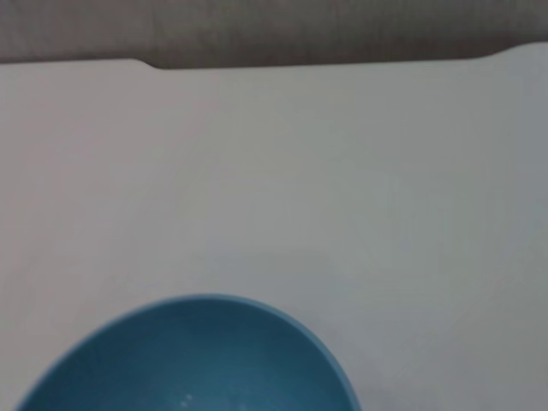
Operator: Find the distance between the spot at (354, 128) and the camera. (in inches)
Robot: approximately 15.9 in
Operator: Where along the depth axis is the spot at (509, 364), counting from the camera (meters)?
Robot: approximately 0.255 m
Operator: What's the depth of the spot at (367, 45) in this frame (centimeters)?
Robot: approximately 48.8 cm
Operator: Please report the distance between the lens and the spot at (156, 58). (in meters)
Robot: approximately 0.570 m
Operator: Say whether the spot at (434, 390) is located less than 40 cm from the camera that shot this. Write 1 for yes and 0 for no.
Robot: 1
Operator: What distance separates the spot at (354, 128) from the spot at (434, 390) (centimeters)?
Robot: approximately 21.4 cm
